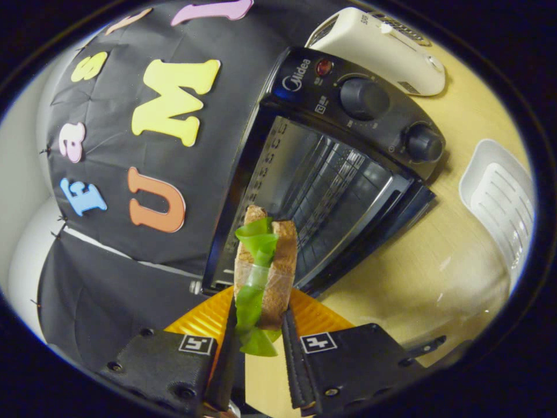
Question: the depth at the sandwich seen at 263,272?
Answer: around 101mm

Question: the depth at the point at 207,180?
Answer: around 607mm

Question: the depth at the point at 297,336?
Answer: around 69mm

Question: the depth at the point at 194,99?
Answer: around 426mm

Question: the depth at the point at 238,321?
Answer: around 92mm

